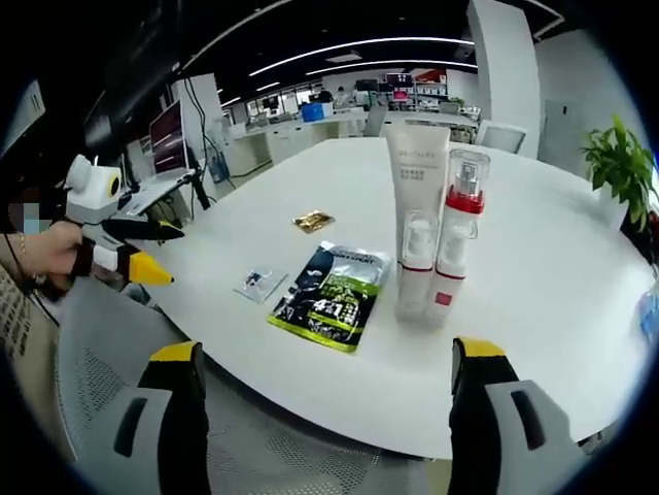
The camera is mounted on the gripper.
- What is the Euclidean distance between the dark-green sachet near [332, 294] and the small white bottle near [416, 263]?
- The distance is about 126 mm.
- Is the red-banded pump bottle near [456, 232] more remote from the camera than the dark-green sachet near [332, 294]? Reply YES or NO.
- NO
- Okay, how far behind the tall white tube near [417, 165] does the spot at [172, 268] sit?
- Roughly 203 mm farther from the camera.
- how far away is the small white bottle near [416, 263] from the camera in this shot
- About 165 mm from the camera.
